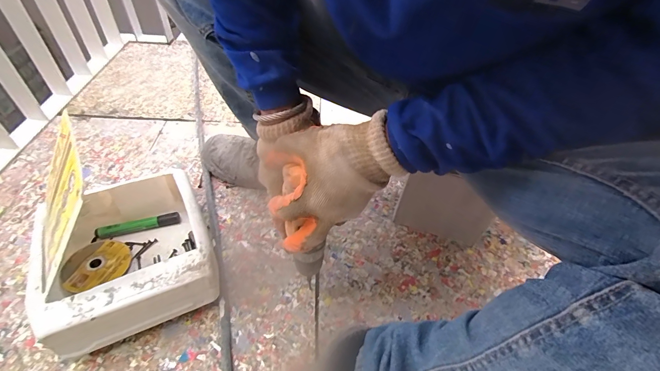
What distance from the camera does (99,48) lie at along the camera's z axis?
0.952 meters

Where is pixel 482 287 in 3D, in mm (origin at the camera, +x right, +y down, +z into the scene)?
(247, 166, 527)

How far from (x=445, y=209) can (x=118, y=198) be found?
1.728 ft

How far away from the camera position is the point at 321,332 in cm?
46.4

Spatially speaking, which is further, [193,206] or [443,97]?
[193,206]

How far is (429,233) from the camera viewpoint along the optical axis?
595mm

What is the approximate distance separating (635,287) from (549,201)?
0.302ft

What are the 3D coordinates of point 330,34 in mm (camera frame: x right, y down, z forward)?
(0, -175, 376)

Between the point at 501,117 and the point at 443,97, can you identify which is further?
the point at 443,97

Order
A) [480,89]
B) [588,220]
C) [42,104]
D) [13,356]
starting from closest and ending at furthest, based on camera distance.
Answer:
1. [588,220]
2. [480,89]
3. [13,356]
4. [42,104]

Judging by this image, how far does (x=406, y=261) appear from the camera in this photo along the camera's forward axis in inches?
21.84

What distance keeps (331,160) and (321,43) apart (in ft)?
0.558

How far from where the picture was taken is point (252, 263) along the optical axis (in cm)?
53.3

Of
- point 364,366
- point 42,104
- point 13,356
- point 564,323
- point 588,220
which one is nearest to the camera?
point 564,323

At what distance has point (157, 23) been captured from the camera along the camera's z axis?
1.056 metres

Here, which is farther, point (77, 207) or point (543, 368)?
point (77, 207)

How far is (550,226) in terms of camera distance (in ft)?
0.811

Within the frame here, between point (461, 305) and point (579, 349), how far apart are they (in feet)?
1.128

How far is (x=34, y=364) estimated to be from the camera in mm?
408

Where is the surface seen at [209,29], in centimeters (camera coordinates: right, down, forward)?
(-13.8, -17.8, 36.9)

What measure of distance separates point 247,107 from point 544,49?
373mm

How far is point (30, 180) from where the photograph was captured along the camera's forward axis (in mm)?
606

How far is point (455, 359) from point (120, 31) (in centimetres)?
121.9
